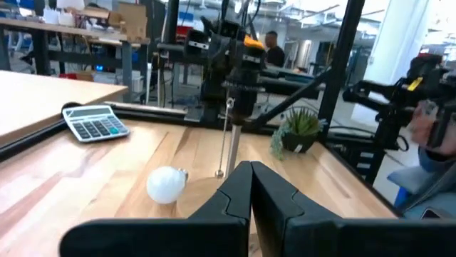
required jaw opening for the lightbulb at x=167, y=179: 0.055 metres.
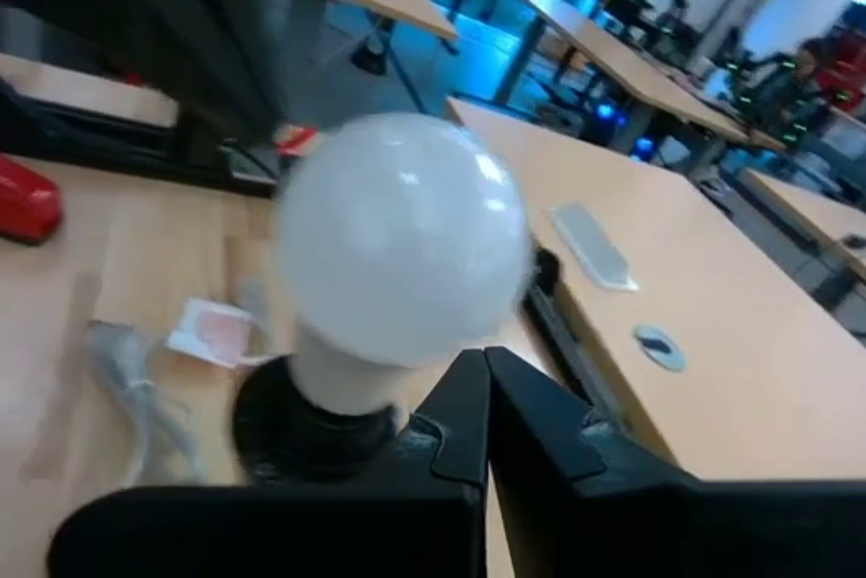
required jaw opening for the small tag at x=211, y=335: 0.053 metres.
